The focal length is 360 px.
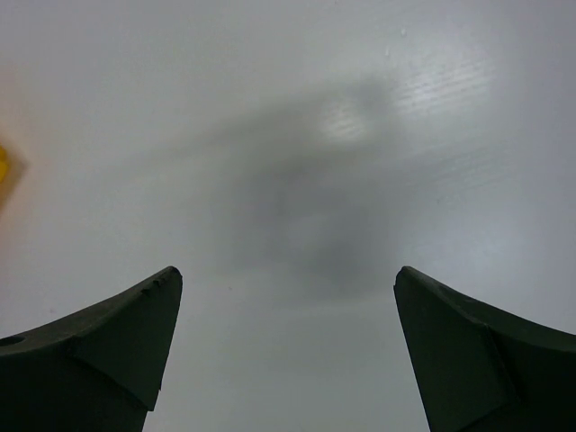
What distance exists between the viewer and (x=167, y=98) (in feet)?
0.863

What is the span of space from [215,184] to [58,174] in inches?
5.70

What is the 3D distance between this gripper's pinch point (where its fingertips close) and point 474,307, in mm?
74

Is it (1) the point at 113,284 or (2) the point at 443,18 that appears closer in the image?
(2) the point at 443,18

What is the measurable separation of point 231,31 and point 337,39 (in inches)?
2.85

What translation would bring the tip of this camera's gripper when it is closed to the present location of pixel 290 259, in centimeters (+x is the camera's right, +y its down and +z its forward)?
(0.0, 0.9, 13.2)

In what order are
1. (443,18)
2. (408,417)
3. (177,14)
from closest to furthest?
(443,18), (177,14), (408,417)

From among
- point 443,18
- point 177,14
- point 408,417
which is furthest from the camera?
point 408,417

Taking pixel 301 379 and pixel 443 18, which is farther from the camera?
pixel 301 379

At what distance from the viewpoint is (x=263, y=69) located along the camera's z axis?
0.798 feet

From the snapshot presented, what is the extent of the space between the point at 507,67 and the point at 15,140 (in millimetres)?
381

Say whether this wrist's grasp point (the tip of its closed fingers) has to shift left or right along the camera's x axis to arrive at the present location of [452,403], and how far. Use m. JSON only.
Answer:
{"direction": "right", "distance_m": 0.046}

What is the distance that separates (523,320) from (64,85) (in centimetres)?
33.2

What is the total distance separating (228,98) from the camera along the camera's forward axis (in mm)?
254

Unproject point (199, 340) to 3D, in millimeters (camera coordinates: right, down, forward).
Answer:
(-85, 112, 323)

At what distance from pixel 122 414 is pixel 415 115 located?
223mm

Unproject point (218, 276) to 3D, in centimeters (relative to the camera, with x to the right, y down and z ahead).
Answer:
(-6.3, 4.9, 29.9)

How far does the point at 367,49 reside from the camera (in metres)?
0.227

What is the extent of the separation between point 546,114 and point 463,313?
192 mm

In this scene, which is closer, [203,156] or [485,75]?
[485,75]

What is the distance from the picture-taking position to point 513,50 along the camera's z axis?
0.212 m

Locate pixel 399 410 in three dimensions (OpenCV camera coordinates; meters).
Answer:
(0.092, 0.166, 0.302)

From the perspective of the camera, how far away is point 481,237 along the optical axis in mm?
246

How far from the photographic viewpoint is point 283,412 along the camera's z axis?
0.328 meters

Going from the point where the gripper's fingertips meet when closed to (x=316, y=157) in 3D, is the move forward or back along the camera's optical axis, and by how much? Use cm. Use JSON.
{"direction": "forward", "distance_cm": 10.5}

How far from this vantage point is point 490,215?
24.1cm

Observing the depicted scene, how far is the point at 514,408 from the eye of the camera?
0.070m
